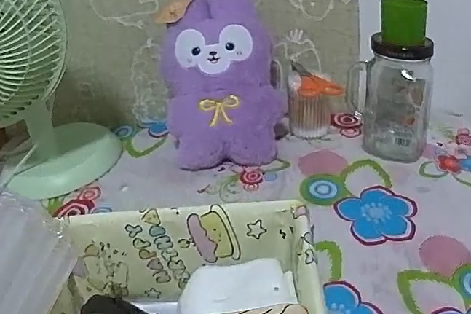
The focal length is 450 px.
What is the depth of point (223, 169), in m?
0.53
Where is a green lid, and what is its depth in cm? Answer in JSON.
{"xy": [403, 14], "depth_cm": 40.3}
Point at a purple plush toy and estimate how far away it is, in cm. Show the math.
Location: (225, 109)
Edges: (168, 85), (269, 73)
Apparent span = √((269 - 168)² + (85 - 73)²) = 102 px
Real span ≈ 12.1 cm
Depth = focal length × real span / apparent span = 450 × 12.1 / 102 = 53.4 cm
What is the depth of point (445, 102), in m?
0.58
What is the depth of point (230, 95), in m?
0.49
